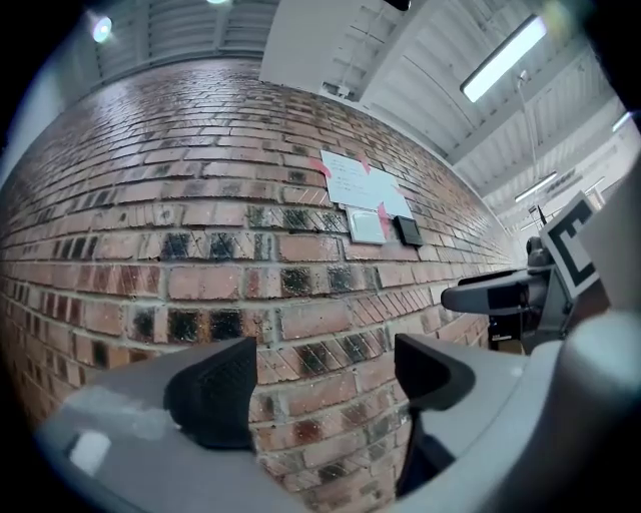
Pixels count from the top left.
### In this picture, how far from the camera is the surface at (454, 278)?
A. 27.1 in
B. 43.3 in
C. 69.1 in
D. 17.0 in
D

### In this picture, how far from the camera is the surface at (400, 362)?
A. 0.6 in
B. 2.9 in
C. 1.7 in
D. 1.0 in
B

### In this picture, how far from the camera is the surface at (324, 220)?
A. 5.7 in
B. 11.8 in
B

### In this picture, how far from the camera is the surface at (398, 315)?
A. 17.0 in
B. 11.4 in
B

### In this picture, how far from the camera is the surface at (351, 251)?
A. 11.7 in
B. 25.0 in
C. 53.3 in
A

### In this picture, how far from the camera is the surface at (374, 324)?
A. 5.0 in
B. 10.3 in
B

